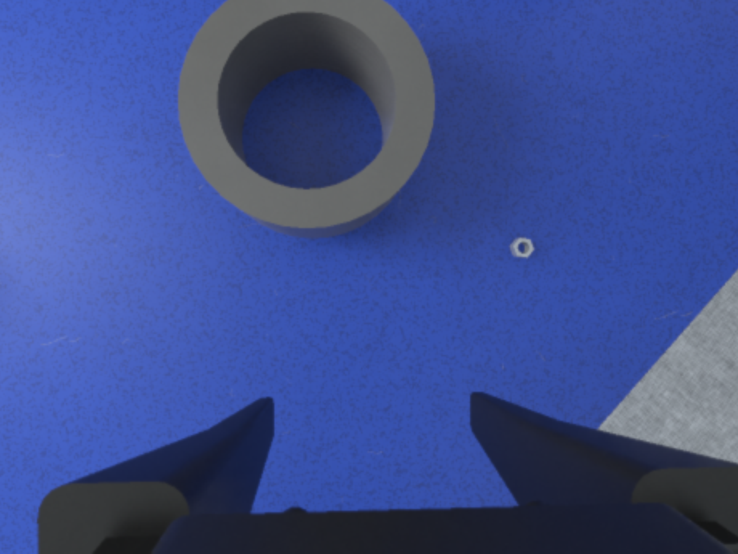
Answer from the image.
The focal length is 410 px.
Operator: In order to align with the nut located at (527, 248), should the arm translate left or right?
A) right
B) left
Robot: A
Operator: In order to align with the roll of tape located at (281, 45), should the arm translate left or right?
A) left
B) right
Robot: A
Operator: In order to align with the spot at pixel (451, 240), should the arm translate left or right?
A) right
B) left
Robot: A
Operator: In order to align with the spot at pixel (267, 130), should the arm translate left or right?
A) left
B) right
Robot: A
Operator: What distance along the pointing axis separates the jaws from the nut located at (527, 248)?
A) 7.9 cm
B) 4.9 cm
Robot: A
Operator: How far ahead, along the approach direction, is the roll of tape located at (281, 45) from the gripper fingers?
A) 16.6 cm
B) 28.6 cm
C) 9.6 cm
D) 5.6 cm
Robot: D
